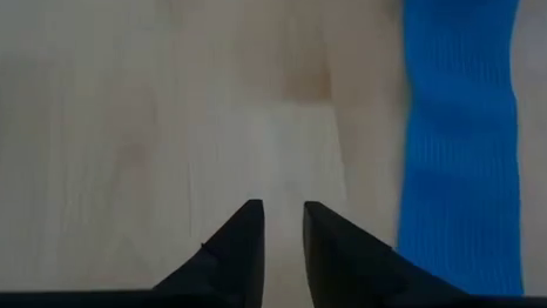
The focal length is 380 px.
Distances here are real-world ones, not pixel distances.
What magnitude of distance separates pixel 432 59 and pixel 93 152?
0.565 ft

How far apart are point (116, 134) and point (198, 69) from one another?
0.170 ft

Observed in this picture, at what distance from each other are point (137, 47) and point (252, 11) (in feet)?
0.21

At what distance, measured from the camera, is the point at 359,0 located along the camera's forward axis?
20.3 centimetres

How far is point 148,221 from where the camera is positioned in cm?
16.8

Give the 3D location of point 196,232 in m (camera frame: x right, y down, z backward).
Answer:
(-0.034, 0.035, -0.167)

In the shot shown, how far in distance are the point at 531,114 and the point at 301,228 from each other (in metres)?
0.12

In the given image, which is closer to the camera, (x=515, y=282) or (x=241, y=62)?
(x=515, y=282)

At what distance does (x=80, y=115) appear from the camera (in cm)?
18.3

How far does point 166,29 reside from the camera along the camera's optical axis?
0.649 feet

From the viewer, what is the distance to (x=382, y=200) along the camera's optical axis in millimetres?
172

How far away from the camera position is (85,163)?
17.6cm

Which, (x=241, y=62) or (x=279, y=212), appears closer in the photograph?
(x=279, y=212)

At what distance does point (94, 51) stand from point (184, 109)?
0.201ft

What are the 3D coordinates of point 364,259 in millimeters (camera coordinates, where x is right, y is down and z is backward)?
(17, 19, -71)

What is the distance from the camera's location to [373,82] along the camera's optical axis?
18.9 cm

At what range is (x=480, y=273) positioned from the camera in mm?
164

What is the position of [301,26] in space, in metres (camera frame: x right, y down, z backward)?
(0.014, -0.066, -0.198)

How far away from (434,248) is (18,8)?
247 millimetres

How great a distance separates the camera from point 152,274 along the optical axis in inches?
6.37
